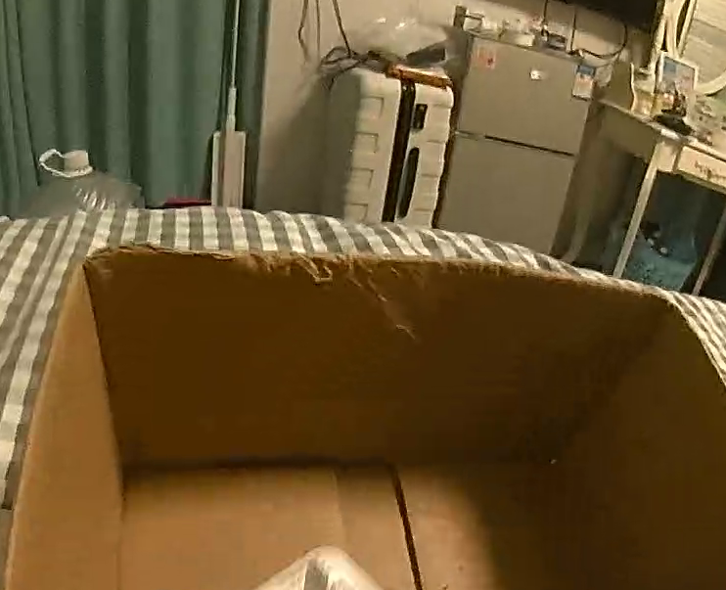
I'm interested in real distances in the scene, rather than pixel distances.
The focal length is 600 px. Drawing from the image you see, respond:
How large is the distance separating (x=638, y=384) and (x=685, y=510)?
0.057 metres

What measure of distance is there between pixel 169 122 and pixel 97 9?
0.499m

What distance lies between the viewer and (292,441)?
23.3cm

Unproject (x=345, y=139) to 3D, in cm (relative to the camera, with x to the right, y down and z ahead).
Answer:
(-3.9, -45.9, 172.5)

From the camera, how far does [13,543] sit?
0.094 m

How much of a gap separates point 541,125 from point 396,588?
1.712 meters

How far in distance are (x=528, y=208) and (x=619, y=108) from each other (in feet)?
1.727

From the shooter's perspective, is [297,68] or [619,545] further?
[297,68]

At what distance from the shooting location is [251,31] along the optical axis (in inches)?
73.64

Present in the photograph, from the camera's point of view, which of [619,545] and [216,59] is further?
[216,59]

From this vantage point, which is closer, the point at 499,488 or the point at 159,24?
the point at 499,488

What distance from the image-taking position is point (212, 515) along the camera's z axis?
22.4cm

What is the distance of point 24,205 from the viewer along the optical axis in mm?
1367

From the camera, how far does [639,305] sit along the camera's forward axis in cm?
21.9

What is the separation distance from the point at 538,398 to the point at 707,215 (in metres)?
2.382

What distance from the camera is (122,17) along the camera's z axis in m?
1.779

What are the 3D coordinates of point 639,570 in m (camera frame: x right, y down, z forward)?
(0.119, 0.104, 0.211)

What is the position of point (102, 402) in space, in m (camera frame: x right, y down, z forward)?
(-0.086, 0.033, 0.183)

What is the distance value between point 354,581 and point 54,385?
0.284 ft

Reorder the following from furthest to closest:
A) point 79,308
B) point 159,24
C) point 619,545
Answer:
point 159,24, point 619,545, point 79,308

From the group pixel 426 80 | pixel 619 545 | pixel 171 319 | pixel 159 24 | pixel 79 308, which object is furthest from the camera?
pixel 159 24

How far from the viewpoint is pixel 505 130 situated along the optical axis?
170.7cm

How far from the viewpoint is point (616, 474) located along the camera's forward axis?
242 mm
